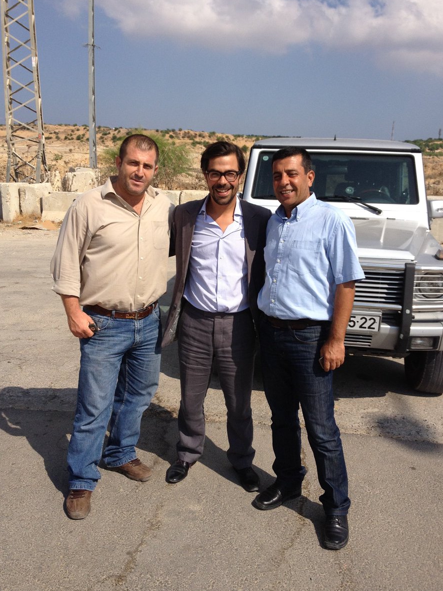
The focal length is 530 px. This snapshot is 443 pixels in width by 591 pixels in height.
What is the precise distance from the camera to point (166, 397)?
13.9 ft

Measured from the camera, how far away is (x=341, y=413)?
13.2 ft

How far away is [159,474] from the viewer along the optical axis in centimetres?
318

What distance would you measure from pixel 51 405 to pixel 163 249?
181cm

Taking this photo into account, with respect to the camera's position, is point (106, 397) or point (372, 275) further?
point (372, 275)

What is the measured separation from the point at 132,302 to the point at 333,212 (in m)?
1.14

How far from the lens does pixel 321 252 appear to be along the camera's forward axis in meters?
2.53

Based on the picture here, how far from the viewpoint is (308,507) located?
2.88 metres

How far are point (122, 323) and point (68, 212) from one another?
0.65 metres

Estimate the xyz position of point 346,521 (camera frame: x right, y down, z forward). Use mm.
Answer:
(620, 1121, 2647)

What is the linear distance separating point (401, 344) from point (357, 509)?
1287 millimetres

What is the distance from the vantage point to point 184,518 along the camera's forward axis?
2.74 meters

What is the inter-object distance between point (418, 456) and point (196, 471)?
142 centimetres

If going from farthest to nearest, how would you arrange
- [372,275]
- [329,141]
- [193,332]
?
1. [329,141]
2. [372,275]
3. [193,332]

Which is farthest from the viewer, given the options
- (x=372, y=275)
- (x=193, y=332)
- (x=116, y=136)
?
(x=116, y=136)

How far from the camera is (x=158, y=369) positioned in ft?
10.4

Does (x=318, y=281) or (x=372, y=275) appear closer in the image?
(x=318, y=281)

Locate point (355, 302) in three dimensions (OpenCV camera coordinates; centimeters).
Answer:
(96, 5, 381)

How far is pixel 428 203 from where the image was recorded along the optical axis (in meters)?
4.99

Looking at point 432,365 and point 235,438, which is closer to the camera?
point 235,438

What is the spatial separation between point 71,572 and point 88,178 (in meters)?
13.0

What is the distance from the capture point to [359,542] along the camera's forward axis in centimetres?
258

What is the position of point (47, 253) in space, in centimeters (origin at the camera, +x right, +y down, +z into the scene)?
(-325, -79, 995)
